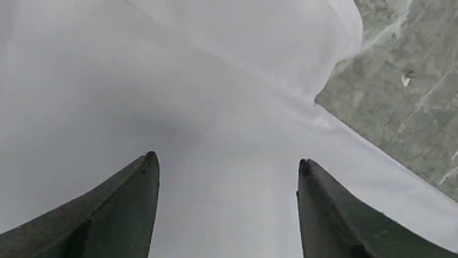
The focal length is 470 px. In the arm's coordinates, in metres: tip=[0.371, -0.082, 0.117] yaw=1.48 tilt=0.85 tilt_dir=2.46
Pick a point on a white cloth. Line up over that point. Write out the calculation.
White cloth: at (152, 0)
Going straight down, the gripper lands at: (123, 111)
Gap right in the image ~ 0.016 m
Gap up in the image ~ 0.054 m
Image right, in the arm's axes = (cos(yaw), sin(yaw)) = (cos(1.48), sin(1.48)) = (0.091, 0.996)
Image up, in the arm's axes = (-sin(yaw), cos(yaw)) = (-0.996, 0.091)
Move = gap right * image right + gap up * image up = 0.016 * (0.091, 0.996) + 0.054 * (-0.996, 0.091) = (-0.052, 0.021) m
New position = tip + move = (0.371, -0.082) + (-0.052, 0.021) = (0.319, -0.061) m
Length of the move = sqrt((-0.052)**2 + 0.021**2) = 0.056 m
Lined up before moving (within 0.02 m)? 0.056 >= 0.02, so no
